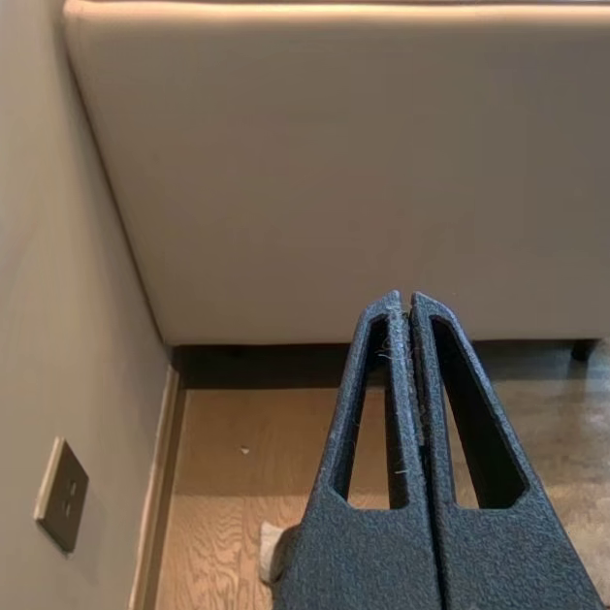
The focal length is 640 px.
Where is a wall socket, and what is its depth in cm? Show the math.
Position in the image: (64, 486)
Opposite edges: (52, 539), (72, 450)
Apparent size = sqrt((72 - 52)**2 + (539 - 450)**2) = 91 px
Real size ~ 8.7 cm
Depth = focal length * real size / apparent size = 640 * 8.7 / 91 = 61.2 cm
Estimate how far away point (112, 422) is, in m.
0.772
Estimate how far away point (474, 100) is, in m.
0.700
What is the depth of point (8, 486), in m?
0.512
